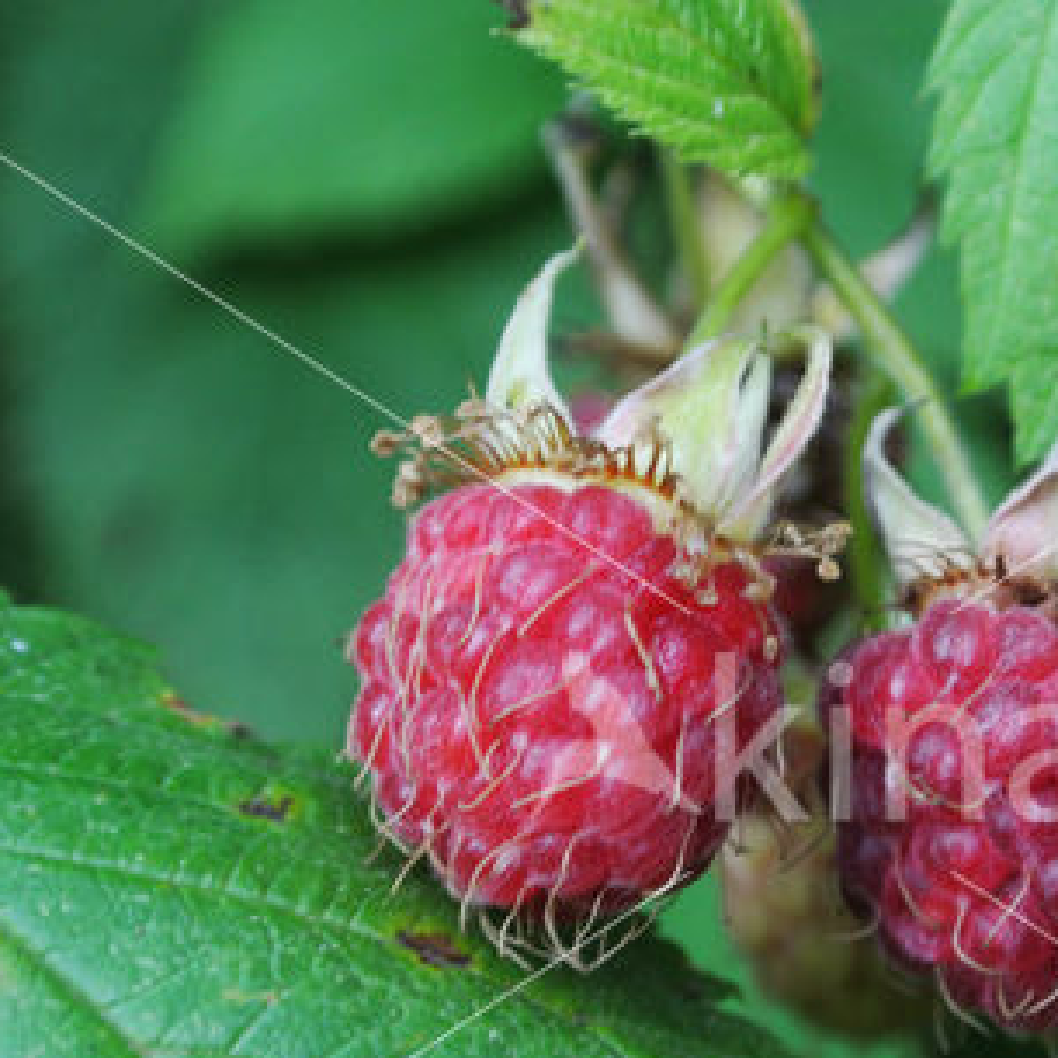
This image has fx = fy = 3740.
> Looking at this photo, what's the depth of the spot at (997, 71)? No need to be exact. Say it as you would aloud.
Fourteen centimetres.
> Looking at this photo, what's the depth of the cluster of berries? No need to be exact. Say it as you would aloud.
Thirteen centimetres.
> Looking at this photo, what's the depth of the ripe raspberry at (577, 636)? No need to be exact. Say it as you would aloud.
Thirteen centimetres.
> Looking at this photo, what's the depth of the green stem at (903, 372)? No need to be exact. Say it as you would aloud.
Fourteen centimetres.
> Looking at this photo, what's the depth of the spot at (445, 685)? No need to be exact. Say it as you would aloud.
Thirteen centimetres.
